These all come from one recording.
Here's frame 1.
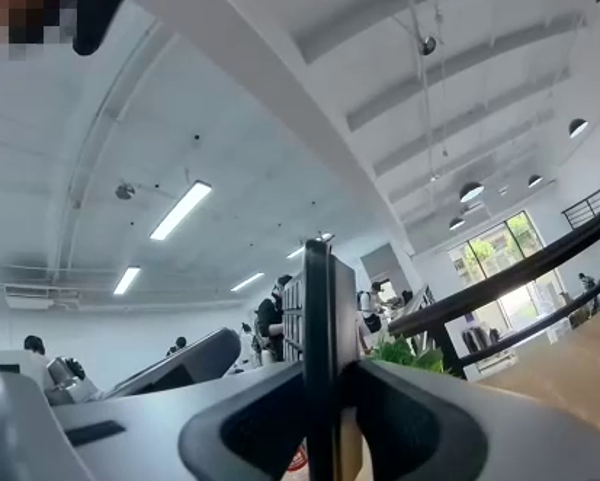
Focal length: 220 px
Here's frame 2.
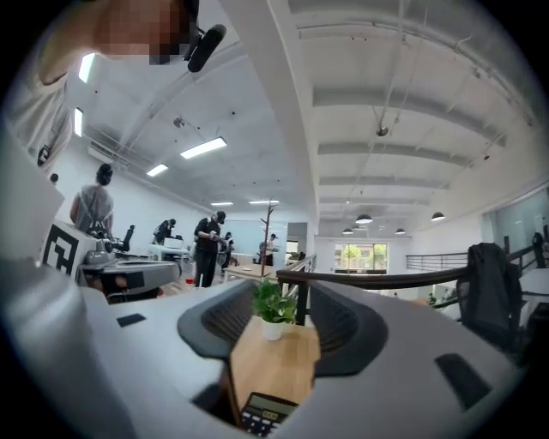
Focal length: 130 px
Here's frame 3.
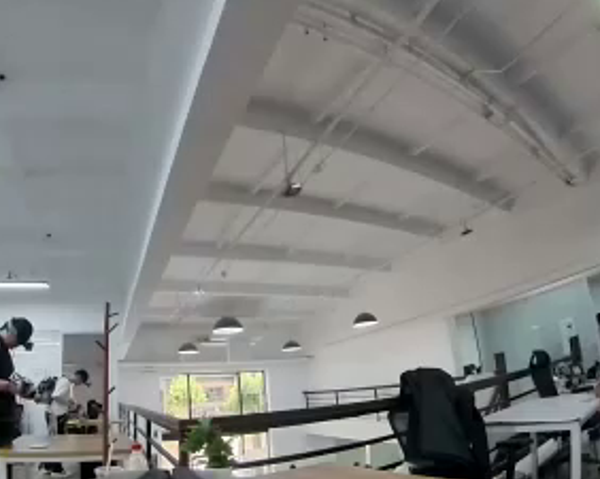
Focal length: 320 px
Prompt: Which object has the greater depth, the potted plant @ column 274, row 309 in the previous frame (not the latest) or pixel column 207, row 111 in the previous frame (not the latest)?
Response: pixel column 207, row 111 in the previous frame (not the latest)

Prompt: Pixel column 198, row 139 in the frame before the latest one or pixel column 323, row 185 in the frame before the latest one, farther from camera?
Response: pixel column 323, row 185 in the frame before the latest one

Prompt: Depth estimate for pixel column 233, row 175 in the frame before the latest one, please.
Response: 4.78 m

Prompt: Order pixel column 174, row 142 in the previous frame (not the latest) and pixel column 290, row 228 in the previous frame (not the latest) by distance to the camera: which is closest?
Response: pixel column 174, row 142 in the previous frame (not the latest)

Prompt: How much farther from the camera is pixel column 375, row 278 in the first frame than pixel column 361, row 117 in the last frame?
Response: 2.01 m

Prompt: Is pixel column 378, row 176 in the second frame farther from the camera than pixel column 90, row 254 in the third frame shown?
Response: no

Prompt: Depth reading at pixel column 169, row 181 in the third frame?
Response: 1.52 m

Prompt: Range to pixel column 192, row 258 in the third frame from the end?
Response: 5.39 m

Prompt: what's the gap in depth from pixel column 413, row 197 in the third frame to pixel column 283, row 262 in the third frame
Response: 0.86 m

